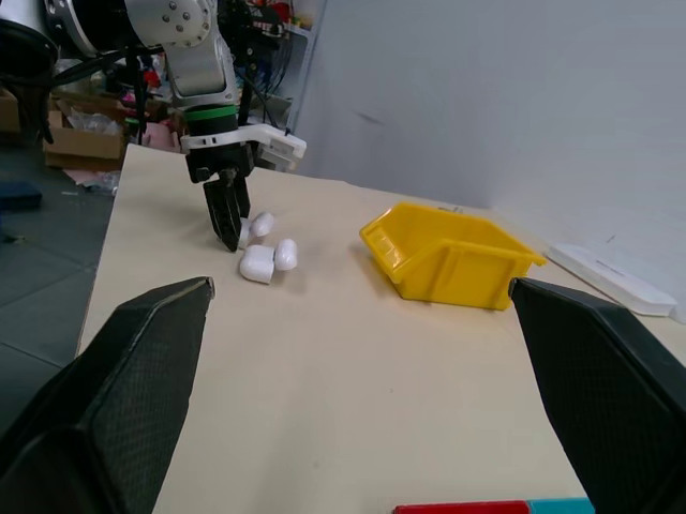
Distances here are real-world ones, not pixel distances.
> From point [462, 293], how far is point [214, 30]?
Around 14.4 inches.
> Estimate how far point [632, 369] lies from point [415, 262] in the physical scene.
It comes to 14.7 inches.
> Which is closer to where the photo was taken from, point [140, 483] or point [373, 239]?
Point [140, 483] is closer.
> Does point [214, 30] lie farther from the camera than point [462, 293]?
No
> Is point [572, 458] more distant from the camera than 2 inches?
Yes
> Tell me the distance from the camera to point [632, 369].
Close to 2.4 inches.
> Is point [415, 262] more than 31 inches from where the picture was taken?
No
